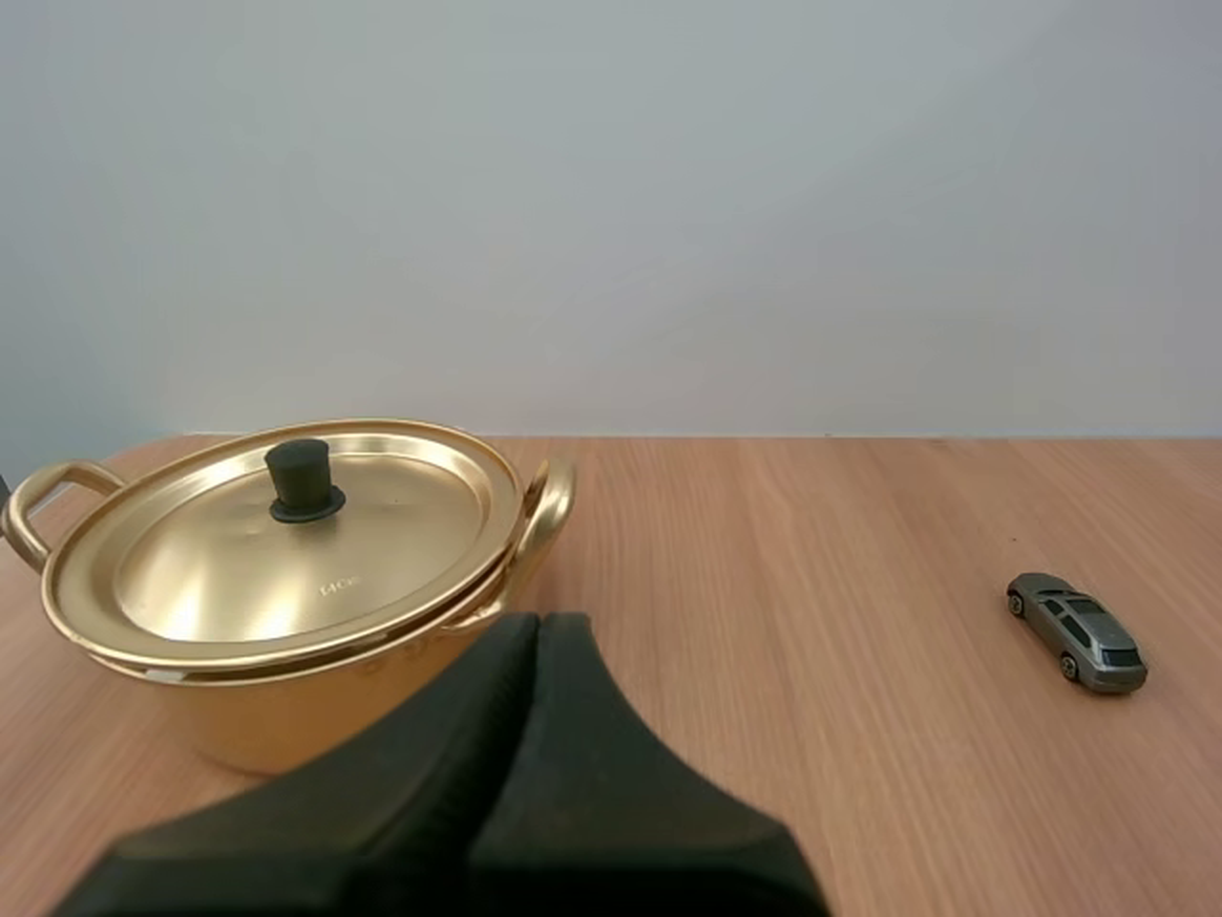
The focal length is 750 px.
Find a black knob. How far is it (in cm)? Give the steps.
Location: (302, 478)
Edge pixels: (299, 441), (310, 520)
Size in the image = sqrt((310 - 299)**2 + (520 - 441)**2) = 80 px
Physical size ~ 3.0 cm
Depth = focal length * physical size / size in the image = 750 * 3.0 / 80 = 28.1 cm
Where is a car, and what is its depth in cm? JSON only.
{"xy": [1079, 635], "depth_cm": 30.3}
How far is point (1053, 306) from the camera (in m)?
0.459
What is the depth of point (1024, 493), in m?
0.436
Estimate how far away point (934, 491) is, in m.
0.440
